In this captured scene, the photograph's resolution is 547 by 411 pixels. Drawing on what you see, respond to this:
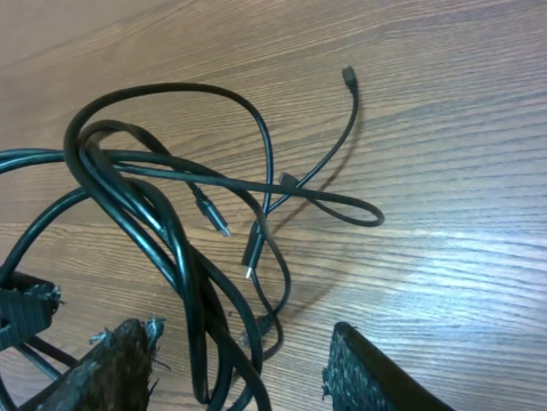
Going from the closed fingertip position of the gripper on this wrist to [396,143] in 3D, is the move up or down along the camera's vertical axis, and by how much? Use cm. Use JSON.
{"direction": "up", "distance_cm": 9.2}

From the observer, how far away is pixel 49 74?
70.0 cm

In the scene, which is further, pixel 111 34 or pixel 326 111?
pixel 111 34

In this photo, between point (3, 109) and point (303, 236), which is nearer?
point (303, 236)

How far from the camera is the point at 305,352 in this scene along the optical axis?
33.3 centimetres

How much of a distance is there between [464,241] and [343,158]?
5.12 inches

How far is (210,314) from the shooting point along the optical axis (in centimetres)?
12.2

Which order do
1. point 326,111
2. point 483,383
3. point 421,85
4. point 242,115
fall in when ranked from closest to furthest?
1. point 483,383
2. point 421,85
3. point 326,111
4. point 242,115

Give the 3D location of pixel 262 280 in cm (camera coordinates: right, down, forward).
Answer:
(-1.1, 7.5, 37.1)

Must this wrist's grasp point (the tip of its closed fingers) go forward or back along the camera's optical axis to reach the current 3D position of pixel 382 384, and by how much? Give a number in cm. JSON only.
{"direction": "back", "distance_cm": 2.9}

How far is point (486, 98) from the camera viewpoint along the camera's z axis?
0.331m

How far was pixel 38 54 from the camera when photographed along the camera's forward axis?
0.752 metres

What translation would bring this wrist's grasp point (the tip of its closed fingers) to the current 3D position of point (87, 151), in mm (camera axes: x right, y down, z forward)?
(-57, -53, 28)

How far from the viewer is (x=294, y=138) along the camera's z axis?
15.90 inches

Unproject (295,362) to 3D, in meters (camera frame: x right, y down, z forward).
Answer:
(0.019, 0.140, 0.334)

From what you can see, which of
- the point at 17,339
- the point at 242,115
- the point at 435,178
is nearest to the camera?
the point at 17,339

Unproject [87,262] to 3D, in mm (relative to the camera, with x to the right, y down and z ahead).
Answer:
(-257, 78, 491)

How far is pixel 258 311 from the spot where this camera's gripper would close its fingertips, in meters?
0.278

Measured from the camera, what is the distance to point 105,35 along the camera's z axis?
64.8 cm

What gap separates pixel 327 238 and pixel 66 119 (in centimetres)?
52.5

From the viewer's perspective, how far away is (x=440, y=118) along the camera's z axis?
343 mm

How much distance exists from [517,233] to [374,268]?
10.9 centimetres

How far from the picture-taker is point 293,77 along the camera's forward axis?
429mm

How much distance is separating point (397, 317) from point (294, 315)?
90 mm

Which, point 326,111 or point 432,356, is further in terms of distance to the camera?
point 326,111

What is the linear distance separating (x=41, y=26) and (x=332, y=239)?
70.8 centimetres
